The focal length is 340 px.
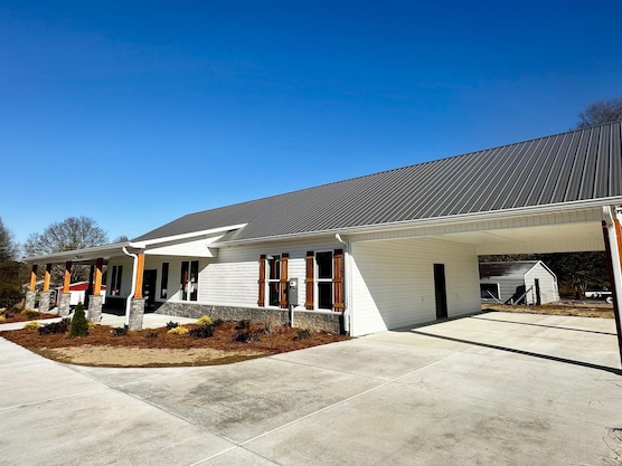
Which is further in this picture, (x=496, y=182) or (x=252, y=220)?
(x=252, y=220)

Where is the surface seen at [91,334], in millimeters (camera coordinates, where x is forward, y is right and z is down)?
(10961, -6767, 3151)

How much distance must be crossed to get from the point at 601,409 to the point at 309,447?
382 cm

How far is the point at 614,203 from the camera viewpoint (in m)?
5.76

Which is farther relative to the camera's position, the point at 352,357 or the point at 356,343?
the point at 356,343

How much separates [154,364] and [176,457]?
4488mm

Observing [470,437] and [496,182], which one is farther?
[496,182]

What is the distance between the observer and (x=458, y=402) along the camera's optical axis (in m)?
4.63

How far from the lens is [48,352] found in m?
8.69

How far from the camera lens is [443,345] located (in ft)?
27.9

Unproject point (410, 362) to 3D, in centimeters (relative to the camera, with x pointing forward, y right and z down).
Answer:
(694, 204, 266)

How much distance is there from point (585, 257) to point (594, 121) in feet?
44.5

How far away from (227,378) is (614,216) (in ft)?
24.7

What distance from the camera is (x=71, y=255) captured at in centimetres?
1607

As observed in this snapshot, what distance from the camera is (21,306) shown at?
21.2m

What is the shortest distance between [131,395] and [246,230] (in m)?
9.80

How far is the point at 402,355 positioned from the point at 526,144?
9156 millimetres

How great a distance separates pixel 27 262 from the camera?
64.7 feet

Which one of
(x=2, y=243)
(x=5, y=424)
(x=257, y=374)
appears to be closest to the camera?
(x=5, y=424)

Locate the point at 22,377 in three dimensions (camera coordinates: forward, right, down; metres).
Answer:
(6.57, -5.26, 2.65)

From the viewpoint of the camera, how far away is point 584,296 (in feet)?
102

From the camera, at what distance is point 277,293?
12293mm

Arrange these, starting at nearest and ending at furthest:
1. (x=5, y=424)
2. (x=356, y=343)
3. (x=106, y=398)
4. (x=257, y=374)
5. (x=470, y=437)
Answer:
(x=470, y=437) < (x=5, y=424) < (x=106, y=398) < (x=257, y=374) < (x=356, y=343)
